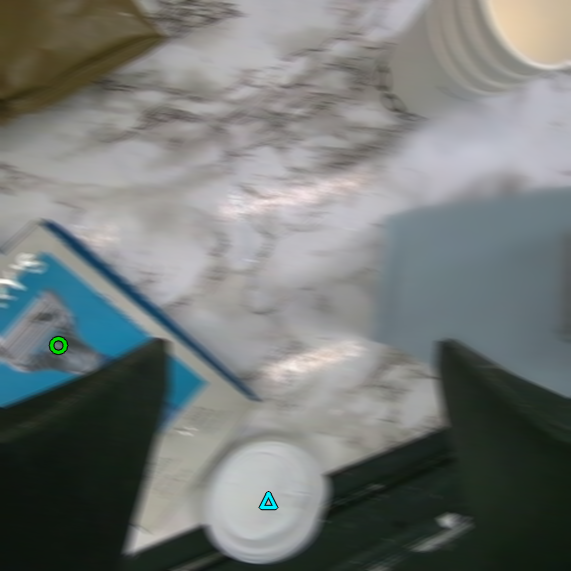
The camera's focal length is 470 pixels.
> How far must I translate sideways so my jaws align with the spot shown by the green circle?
left: 6.4 inches
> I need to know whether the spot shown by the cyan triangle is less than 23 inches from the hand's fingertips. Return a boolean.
true
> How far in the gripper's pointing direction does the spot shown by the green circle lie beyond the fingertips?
roughly 3.2 inches
